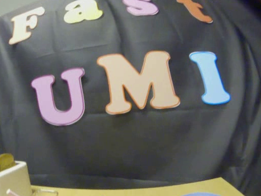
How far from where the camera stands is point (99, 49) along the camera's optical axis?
0.824 m

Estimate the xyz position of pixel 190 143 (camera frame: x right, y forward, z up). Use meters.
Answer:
(0.289, 0.717, -0.208)

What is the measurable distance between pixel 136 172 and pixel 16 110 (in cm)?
82.6

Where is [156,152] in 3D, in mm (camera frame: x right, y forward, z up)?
(133, 725, -268)

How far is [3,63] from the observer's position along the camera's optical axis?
3.028 feet

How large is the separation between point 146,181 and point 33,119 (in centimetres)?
73.1

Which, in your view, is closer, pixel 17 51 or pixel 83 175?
pixel 83 175

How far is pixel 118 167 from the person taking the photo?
729 millimetres

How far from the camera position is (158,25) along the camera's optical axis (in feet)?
2.746

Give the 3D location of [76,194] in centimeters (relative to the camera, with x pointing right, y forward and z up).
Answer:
(-16.0, 44.9, -37.0)

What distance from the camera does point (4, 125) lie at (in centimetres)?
83.8

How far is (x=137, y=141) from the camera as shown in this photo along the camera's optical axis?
0.740 metres

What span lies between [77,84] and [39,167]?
1.953 ft

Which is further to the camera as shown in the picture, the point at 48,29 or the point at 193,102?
the point at 48,29

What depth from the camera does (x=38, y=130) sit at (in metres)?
0.810

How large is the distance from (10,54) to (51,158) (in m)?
0.880

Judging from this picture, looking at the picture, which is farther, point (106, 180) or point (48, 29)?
point (48, 29)

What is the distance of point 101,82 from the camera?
0.796 m

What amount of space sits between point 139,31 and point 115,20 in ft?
0.494

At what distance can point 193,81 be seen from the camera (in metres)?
0.769

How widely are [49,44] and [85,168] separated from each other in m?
0.833
